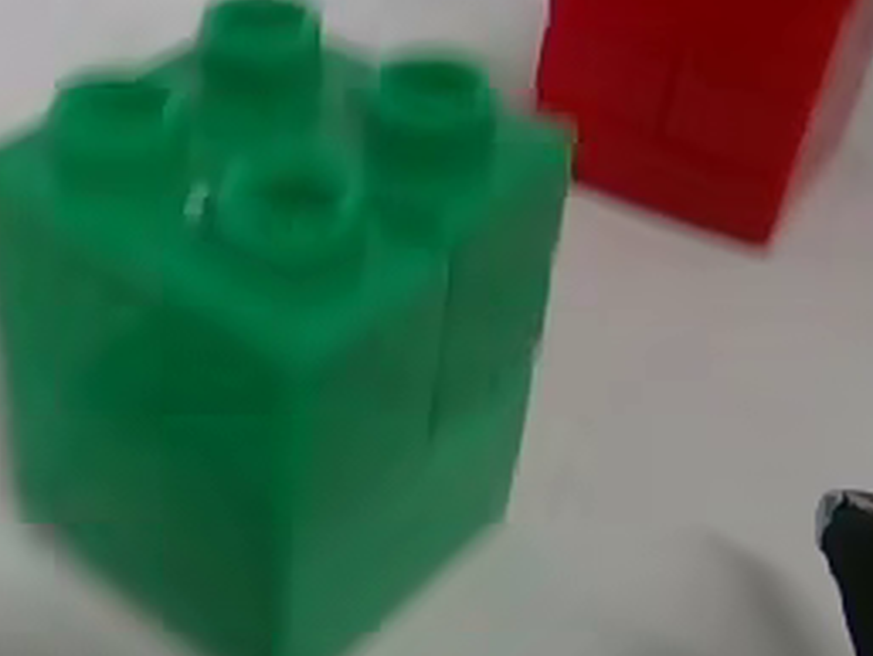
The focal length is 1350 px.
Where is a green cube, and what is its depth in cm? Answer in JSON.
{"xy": [276, 348], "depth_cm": 8.5}
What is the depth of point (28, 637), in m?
0.11
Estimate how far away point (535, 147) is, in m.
0.10
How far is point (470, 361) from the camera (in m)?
0.10
